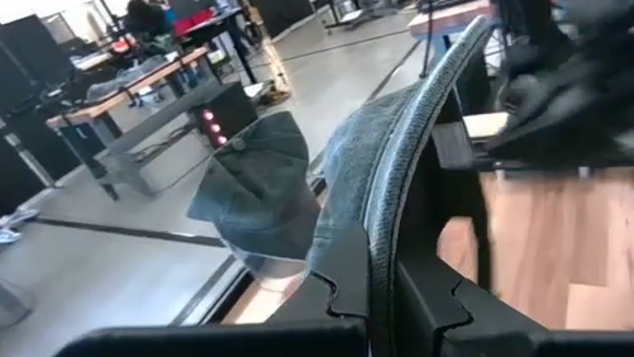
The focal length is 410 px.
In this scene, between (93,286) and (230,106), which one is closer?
(93,286)

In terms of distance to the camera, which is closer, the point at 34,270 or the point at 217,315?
the point at 217,315

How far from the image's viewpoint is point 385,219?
8.9 centimetres

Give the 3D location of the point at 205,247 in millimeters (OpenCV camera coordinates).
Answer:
(-699, 437, 2661)

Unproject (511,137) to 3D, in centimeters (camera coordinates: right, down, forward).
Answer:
(14.9, -3.1, 30.1)

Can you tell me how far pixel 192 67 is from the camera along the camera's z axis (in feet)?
13.693

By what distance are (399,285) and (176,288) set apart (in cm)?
252.8

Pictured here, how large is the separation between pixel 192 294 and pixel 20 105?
9.313ft

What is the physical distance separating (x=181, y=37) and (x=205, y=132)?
3.415 ft

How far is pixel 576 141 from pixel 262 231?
0.353 metres

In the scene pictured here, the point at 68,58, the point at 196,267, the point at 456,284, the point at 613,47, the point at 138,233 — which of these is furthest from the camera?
the point at 68,58

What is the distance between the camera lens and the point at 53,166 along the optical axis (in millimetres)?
4114

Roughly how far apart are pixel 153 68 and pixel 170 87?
412 millimetres

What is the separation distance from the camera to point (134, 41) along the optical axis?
12.686ft

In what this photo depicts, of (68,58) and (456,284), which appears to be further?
(68,58)

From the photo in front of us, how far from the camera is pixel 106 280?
2.758 m

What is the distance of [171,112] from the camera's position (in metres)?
3.972

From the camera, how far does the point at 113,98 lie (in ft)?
11.150

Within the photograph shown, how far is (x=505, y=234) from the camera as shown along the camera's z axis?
0.516 m

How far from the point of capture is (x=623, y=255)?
421 mm

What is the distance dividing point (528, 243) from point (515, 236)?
0.83 inches

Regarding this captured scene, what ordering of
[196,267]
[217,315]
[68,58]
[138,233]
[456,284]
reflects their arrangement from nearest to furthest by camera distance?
[456,284] → [217,315] → [196,267] → [138,233] → [68,58]

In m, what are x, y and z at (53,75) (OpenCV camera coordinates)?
(-2.368, -0.933, 3.860)
